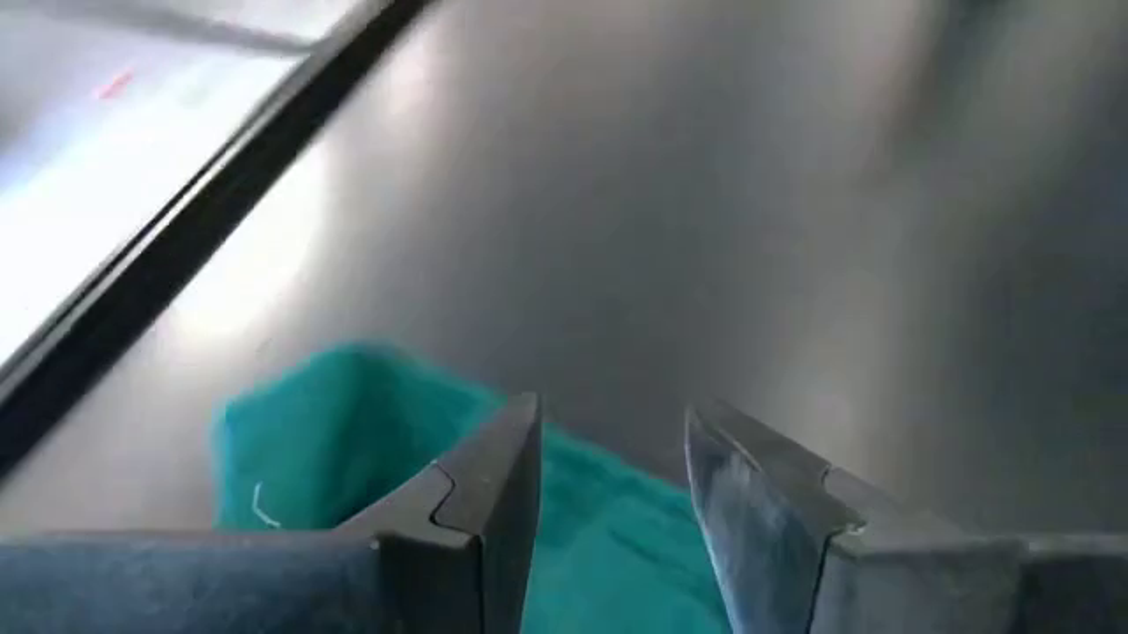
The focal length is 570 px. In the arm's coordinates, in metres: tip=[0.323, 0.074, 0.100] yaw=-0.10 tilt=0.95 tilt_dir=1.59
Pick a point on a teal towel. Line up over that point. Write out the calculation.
Teal towel: pixel (330, 434)
Spot straight below the gripper: (649, 538)
Offset right in the picture ≈ -0.104 m
Offset up in the picture ≈ 0.032 m
Picture right, in the arm's axes = (cos(yaw), sin(yaw)) = (cos(-0.10), sin(-0.10)) = (0.995, -0.100)
Picture up, in the arm's axes = (-sin(yaw), cos(yaw)) = (0.100, 0.995)
Move = offset right × picture right + offset up × picture up = -0.104 × (0.995, -0.100) + 0.032 × (0.100, 0.995) = (-0.100, 0.042) m
Goal = tip + move = (0.323, 0.074) + (-0.100, 0.042) = (0.223, 0.116) m
Length of the move = √((-0.100)² + 0.042²) = 0.108 m
Lined up before moving (within 0.02 m)? 0.108 ≥ 0.02, so no
